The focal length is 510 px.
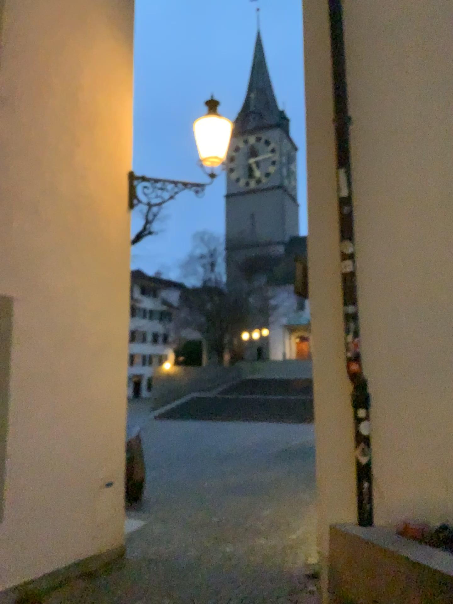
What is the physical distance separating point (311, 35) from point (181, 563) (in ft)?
15.1

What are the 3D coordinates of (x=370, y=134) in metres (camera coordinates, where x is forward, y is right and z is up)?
(3.81, 1.08, 1.20)

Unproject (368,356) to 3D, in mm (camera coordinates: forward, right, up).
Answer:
(3641, 1017, -434)

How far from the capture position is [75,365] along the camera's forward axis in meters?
4.67

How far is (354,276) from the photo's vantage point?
3.77m

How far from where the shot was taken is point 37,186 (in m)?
4.32

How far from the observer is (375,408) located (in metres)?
3.56

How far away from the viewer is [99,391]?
4992 millimetres

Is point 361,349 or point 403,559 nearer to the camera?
point 403,559

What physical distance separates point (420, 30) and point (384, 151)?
0.93m

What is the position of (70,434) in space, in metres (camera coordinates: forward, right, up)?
(4.55, -1.38, -1.24)

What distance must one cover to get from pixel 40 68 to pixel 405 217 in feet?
11.0

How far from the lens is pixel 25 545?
4.00m

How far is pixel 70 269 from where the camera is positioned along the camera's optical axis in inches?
185

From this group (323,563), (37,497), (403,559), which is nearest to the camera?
(403,559)

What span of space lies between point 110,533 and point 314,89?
4.38 m

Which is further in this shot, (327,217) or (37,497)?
(37,497)

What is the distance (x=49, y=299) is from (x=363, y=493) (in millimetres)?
2941

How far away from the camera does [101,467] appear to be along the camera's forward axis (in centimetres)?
493

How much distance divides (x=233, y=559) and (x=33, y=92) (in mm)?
4434

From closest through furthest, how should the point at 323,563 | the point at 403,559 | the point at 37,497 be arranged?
the point at 403,559
the point at 323,563
the point at 37,497

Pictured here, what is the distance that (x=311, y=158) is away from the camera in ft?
12.9

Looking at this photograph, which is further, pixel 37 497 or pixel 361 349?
pixel 37 497
